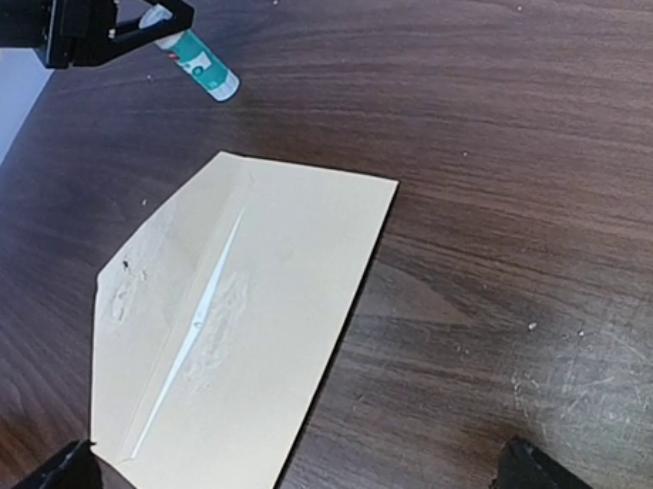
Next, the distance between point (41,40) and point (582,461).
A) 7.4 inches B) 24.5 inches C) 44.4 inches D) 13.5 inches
D
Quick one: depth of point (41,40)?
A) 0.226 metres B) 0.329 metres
A
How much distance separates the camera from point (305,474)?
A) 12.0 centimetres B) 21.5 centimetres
B
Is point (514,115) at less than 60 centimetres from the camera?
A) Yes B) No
A
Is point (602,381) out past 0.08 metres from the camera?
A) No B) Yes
B
